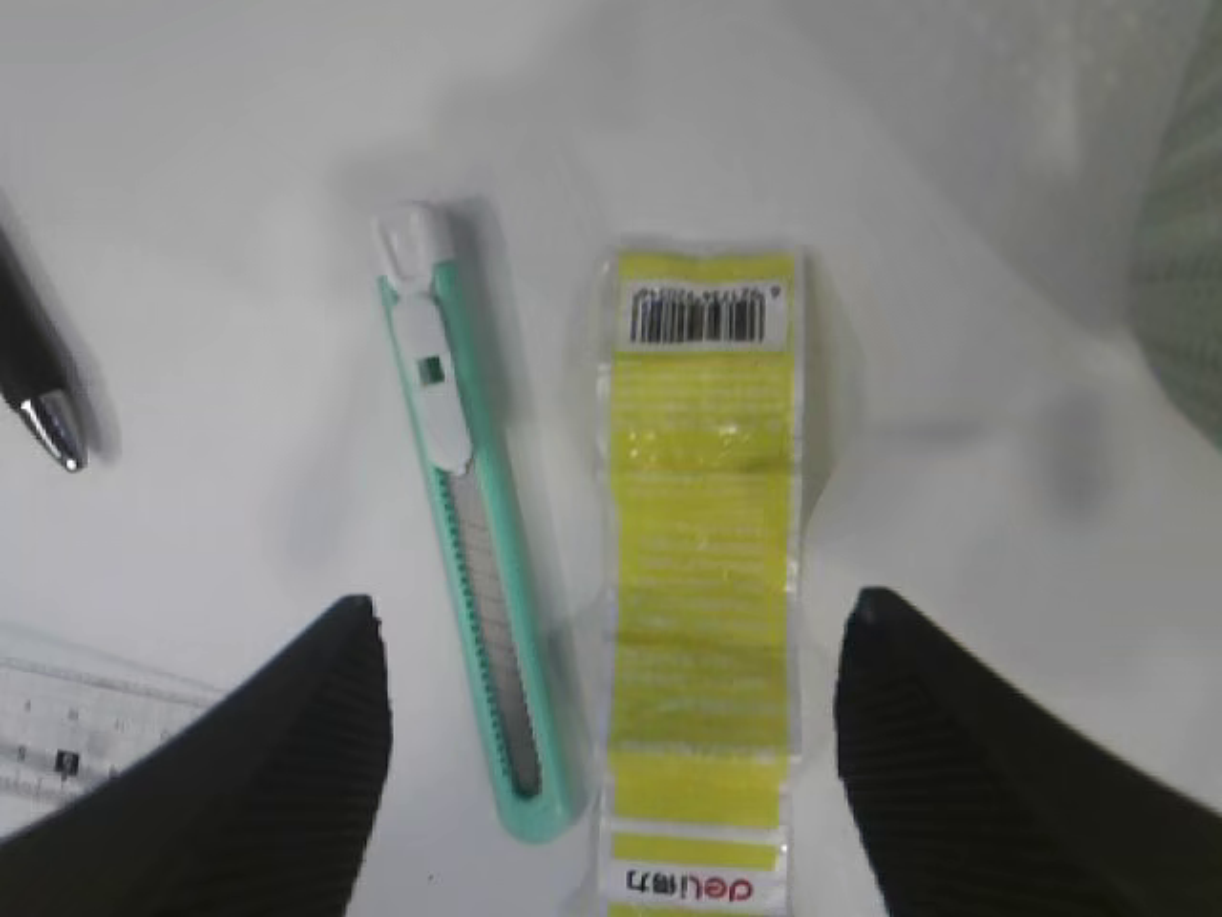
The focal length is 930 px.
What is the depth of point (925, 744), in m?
0.092
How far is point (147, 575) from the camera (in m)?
0.202
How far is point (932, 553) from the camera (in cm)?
18.3
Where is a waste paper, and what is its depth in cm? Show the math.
Pixel: (701, 575)
Opposite edges: (617, 581), (795, 581)
Size in pixels = 795 - 617 = 178 px
Actual size ≈ 3.5 cm
Depth = focal length · actual size / size in pixels = 930 · 3.5 / 178 = 18.3 cm
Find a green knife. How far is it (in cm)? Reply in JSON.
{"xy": [468, 526], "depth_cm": 18.5}
